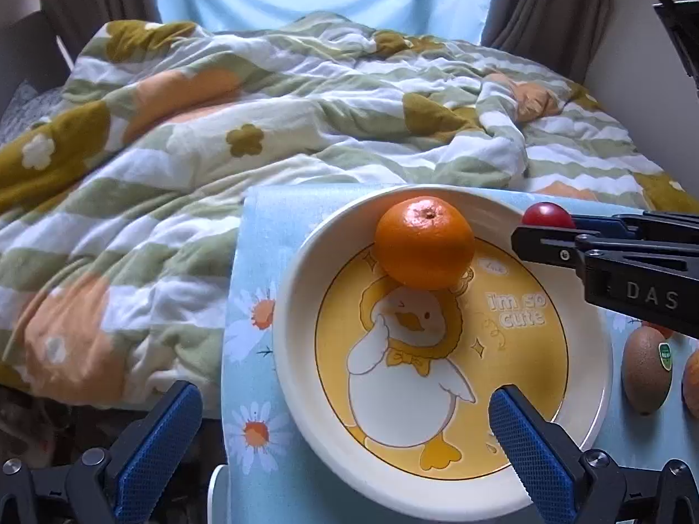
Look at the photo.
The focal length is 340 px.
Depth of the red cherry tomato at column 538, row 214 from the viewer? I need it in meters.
about 0.162 meters
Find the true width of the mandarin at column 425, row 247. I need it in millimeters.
about 56 millimeters
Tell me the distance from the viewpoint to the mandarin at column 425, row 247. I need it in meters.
about 0.178 meters
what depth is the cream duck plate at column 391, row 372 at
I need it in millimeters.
about 184 millimeters
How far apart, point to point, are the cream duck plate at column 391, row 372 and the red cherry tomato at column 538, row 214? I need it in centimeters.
about 12.0 centimeters
